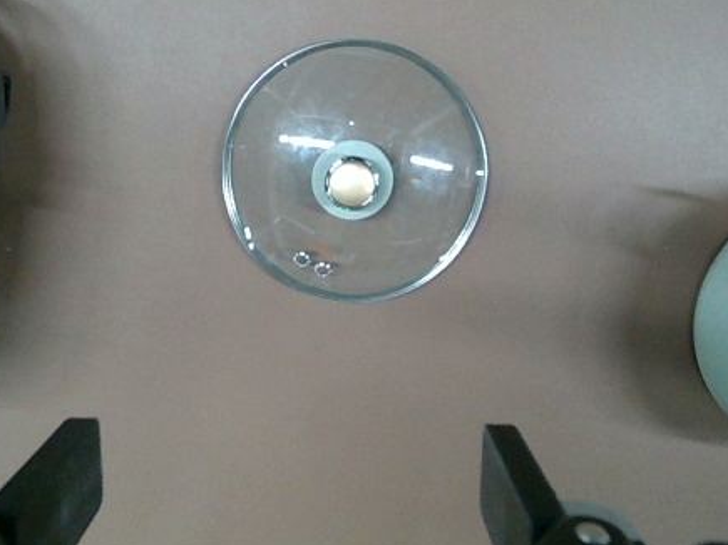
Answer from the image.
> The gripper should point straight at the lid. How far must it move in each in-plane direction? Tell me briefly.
That's 0.028 metres to the right and 0.066 metres up.
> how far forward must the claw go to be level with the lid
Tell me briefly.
About 0.378 metres.
